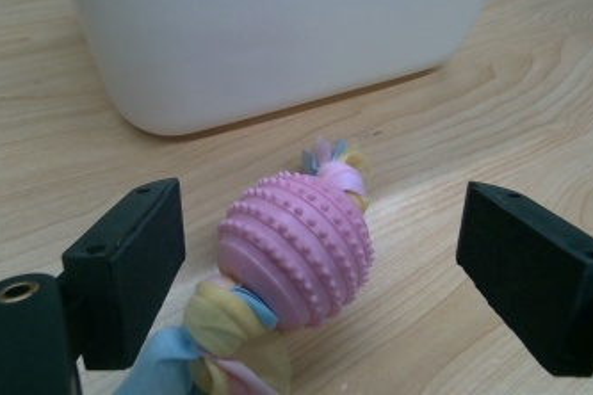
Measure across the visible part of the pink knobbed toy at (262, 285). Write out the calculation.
Actual span: about 4.2 cm
Opposite edges: (217, 258), (322, 322)
Span in pixels = sqrt((322 - 217)^2 + (322 - 258)^2) = 123 px
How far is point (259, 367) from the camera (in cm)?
12.9
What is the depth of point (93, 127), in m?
0.212
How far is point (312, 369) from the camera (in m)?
0.149
